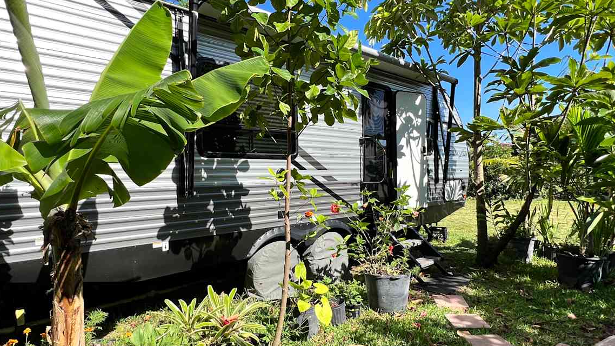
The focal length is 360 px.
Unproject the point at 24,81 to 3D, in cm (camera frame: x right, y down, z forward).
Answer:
(-214, -69, 264)

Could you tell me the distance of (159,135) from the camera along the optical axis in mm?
1952

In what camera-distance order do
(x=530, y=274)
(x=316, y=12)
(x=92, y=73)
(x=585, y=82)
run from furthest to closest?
(x=530, y=274)
(x=585, y=82)
(x=92, y=73)
(x=316, y=12)

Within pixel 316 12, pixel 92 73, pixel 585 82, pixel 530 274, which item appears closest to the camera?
pixel 316 12

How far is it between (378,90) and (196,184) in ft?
11.1

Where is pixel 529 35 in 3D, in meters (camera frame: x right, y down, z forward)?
(3.35, -2.08, 5.48)

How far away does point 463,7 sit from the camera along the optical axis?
594cm

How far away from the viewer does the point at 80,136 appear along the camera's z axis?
1.47m

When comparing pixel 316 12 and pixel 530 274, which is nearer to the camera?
pixel 316 12

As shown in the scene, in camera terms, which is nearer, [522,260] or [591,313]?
[591,313]

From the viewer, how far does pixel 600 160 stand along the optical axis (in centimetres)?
388

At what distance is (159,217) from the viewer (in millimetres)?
3221

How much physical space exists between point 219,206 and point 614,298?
15.9 feet

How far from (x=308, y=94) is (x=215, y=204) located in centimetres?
176

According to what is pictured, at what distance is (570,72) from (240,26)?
139 inches

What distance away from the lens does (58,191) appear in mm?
1675

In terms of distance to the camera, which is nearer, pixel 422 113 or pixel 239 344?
pixel 239 344

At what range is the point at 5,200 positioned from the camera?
253 cm

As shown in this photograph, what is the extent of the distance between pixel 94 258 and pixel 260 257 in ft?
5.39

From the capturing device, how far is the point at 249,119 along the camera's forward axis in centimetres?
301

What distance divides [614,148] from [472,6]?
10.3 ft

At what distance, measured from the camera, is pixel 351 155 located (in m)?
5.08

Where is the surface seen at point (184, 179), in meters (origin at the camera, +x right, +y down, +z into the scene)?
(-1.16, 0.06, 3.35)
